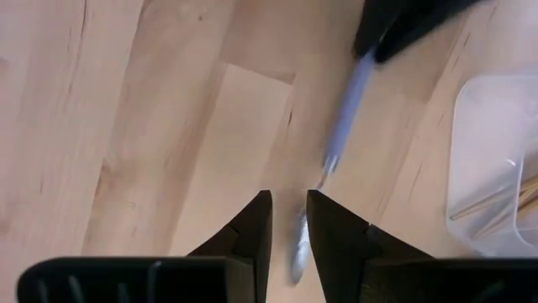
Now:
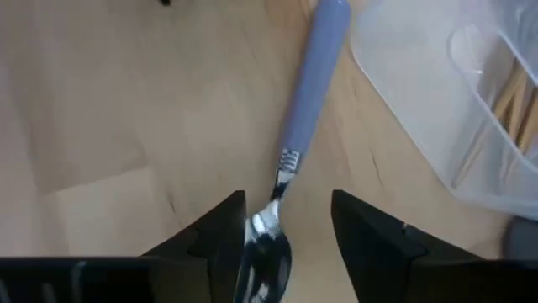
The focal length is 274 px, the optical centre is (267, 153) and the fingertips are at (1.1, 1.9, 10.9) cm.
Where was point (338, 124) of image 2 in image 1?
[413, 138]
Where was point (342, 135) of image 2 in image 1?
[411, 145]
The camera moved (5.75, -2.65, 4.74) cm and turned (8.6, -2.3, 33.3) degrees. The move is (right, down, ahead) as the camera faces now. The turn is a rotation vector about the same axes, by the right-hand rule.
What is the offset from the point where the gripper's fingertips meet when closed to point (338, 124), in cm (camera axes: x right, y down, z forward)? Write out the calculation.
Same point in image 1: (413, 138)
Lens distortion: small
Without the rotation = (413, 138) rotated by (-8.6, 2.3, -33.3) degrees = (403, 96)
Shift in x = 403 - 338 = 65 px
Pixels from centre = 403 - 267 = 136 px
Depth = (focal length * move right - pixels from centre * move ahead) / shift = (274 * 5.75 - 136 * 4.74) / 65 = (1575.5 - 644.64) / 65 = 930.86 / 65 = 14.3 cm
Right of the camera = (x - centre x) * depth / focal length = (338 - 267) * 14.3 / 274 = 3.7 cm
Down from the camera = (y - centre y) * depth / focal length = (124 - 153) * 14.3 / 274 = -1.5 cm
Offset = (right, down, depth) - fingertips = (3.7, -1.5, 14.3) - (1.1, 1.9, 10.9) = (2.6, -3.4, 3.4) cm
Between the fingers? no
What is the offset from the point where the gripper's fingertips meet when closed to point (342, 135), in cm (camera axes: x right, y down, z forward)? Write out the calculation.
Same point in image 1: (411, 145)
Lens distortion: small
Without the rotation = (411, 145) rotated by (-8.6, 2.3, -33.3) degrees = (406, 103)
Shift in x = 406 - 342 = 64 px
Pixels from centre = 406 - 267 = 139 px
Depth = (focal length * move right - pixels from centre * move ahead) / shift = (274 * 5.75 - 139 * 4.74) / 64 = (1575.5 - 658.86) / 64 = 916.64 / 64 = 14.3 cm
Right of the camera = (x - centre x) * depth / focal length = (342 - 267) * 14.3 / 274 = 3.9 cm
Down from the camera = (y - centre y) * depth / focal length = (135 - 153) * 14.3 / 274 = -0.9 cm
Offset = (right, down, depth) - fingertips = (3.9, -0.9, 14.3) - (1.1, 1.9, 10.9) = (2.8, -2.8, 3.4) cm
Between the fingers? no
